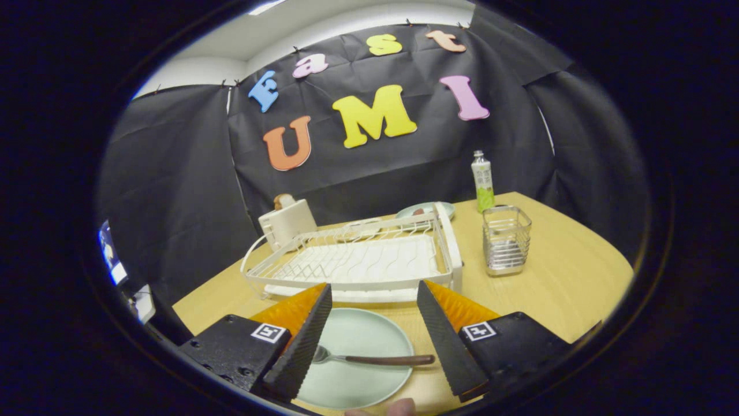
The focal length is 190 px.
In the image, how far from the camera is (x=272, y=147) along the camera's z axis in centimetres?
83.8

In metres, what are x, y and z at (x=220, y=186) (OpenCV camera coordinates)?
(-0.860, -0.167, 0.753)

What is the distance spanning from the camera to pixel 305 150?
832mm

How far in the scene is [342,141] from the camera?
801 mm

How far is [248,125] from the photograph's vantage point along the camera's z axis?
792 millimetres

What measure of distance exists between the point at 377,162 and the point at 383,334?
747 mm

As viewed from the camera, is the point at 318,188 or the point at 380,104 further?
the point at 318,188

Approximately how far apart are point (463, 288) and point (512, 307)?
3.54 inches

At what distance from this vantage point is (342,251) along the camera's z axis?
0.457 m

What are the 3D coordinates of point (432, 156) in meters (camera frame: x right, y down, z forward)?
(0.249, -0.277, 0.742)

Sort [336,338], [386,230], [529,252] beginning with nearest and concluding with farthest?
[336,338] → [529,252] → [386,230]

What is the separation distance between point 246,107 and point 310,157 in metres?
0.662

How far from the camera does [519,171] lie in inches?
26.01

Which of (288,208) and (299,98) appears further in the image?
(299,98)

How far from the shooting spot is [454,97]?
2.103 feet

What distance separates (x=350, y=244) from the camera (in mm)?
483

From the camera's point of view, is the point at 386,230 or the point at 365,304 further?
the point at 386,230

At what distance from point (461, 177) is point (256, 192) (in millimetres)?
1088

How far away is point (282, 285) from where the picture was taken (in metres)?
0.256

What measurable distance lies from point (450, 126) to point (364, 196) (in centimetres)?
54.1

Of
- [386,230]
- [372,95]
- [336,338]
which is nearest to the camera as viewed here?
[336,338]

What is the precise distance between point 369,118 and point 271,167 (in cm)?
59.4

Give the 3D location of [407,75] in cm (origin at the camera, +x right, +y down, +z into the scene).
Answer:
(16.1, -77.9, 66.0)
